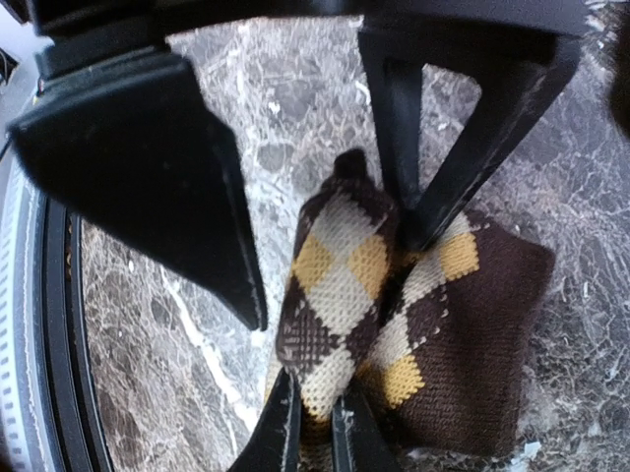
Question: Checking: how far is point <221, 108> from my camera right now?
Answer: 0.144 metres

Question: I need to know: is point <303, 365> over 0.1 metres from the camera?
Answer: nope

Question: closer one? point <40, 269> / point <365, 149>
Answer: point <365, 149>

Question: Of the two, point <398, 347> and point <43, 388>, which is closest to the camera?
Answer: point <398, 347>

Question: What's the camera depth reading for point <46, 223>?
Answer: 0.173 metres

